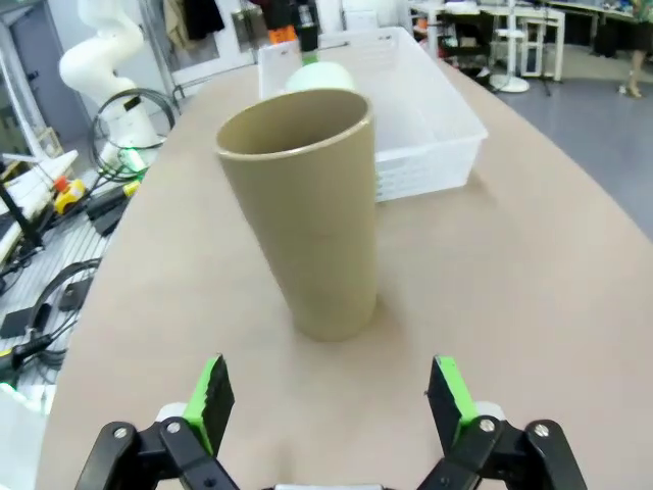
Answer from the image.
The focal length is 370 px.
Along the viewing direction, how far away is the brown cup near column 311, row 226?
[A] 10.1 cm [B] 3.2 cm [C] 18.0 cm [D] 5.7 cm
C
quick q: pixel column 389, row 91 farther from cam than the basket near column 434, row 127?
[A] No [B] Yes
B
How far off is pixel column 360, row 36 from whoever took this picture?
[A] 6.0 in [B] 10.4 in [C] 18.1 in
C
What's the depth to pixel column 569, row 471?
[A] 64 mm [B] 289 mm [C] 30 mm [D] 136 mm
A
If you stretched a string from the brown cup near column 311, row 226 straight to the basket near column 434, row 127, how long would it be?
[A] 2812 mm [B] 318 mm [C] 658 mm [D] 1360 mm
B
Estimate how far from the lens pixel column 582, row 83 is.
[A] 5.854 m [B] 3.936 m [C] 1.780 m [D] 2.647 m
D
